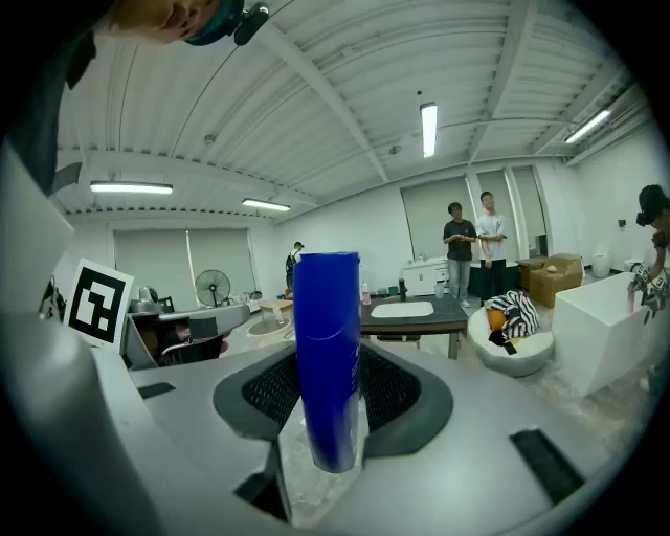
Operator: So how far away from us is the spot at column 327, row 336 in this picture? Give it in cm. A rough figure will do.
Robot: roughly 7cm
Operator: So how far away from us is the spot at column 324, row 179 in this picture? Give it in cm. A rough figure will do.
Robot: roughly 304cm
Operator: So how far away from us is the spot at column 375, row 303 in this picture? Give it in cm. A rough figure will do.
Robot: roughly 131cm
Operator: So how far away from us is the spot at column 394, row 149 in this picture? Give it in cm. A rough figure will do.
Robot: roughly 175cm
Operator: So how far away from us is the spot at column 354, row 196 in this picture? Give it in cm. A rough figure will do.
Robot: roughly 376cm
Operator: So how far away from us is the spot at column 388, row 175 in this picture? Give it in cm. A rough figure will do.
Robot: roughly 309cm
